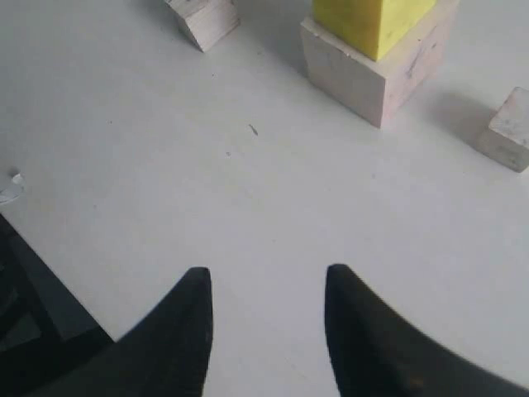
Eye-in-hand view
Asked to hand over the left-hand one of the two as seen in the picture, which would you give, the large block located at (374,88) or the smallest cube located at (504,142)?
the large block
Would shifting the large block located at (374,88) to the right, in the camera's view, reduce its clearance from the smallest cube located at (504,142)?
yes
